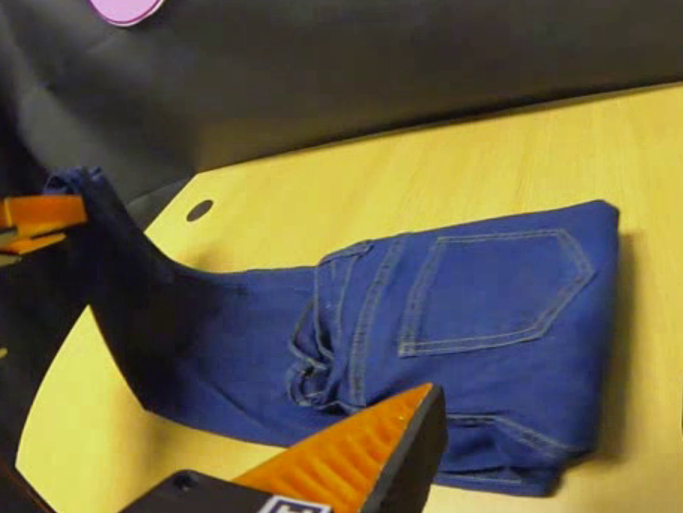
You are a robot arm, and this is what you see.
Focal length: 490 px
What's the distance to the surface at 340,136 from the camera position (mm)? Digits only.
734
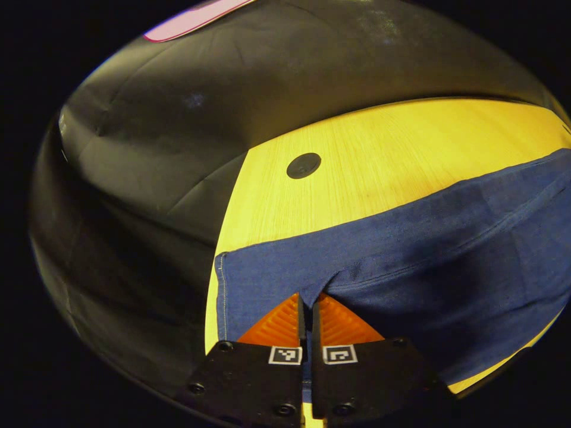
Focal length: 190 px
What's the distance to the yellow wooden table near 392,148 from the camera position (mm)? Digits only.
206
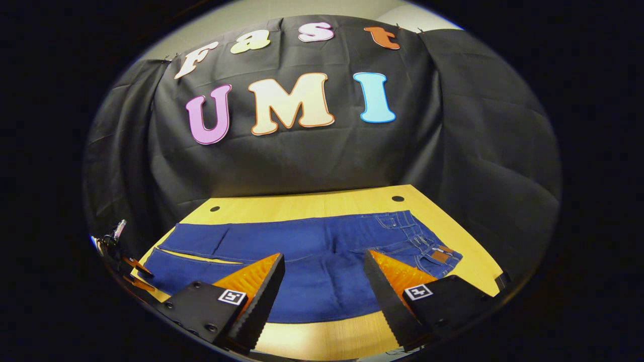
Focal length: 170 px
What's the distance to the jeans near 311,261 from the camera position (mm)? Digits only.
322
